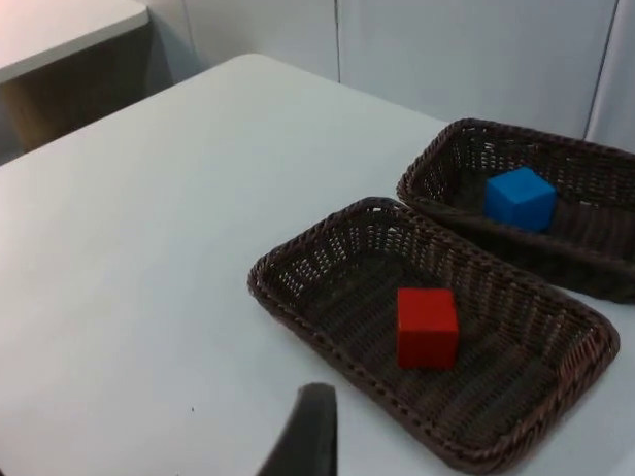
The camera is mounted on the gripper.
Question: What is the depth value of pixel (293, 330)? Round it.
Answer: 54cm or so.

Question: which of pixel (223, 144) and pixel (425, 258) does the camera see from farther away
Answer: Pixel (223, 144), it's more distant.

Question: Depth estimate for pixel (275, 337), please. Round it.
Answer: I'd say 61cm.

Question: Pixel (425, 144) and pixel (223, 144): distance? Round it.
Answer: Estimated: 28cm.

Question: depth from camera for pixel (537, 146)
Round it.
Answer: Maybe 73cm.

